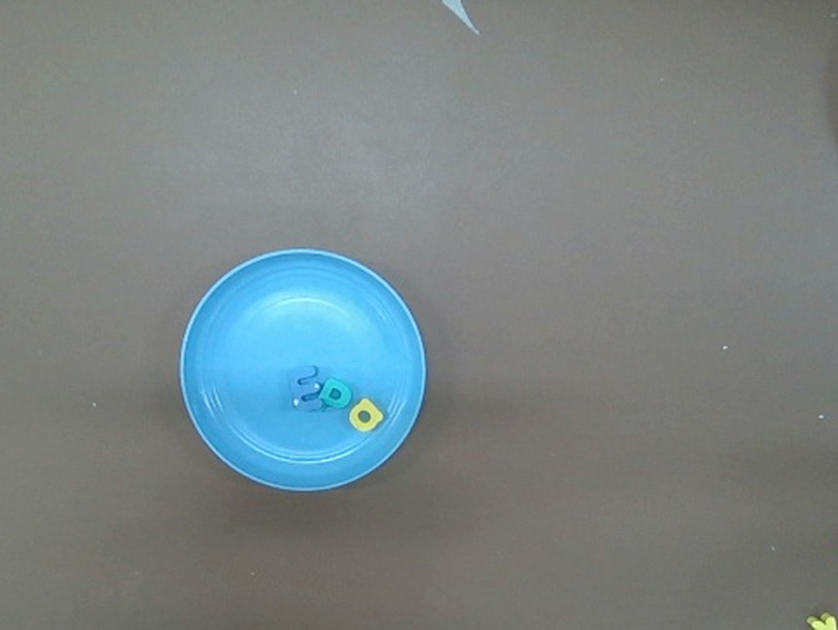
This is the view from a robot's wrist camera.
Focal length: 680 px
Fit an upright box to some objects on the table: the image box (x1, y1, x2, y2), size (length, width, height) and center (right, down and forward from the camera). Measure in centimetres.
- blue plate: [181, 249, 426, 491], [19.2, 19.1, 1.9], [-9.4, 4.7, 54.9] cm

